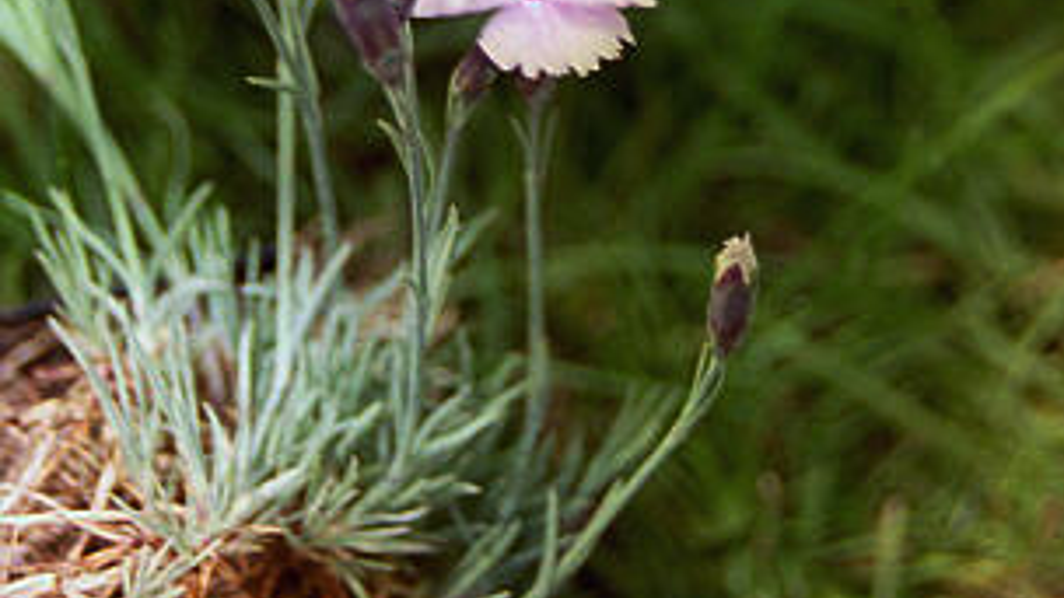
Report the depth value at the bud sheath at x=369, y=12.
It's roughly 30.7 cm from the lens.
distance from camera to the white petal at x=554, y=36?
32.0 cm from the camera.
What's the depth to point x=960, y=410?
46.2 cm from the camera.
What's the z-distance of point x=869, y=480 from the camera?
Around 45.4 cm.
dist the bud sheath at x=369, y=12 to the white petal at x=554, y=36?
Roughly 2.3 cm in a straight line.
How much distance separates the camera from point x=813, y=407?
45.8 cm or so.
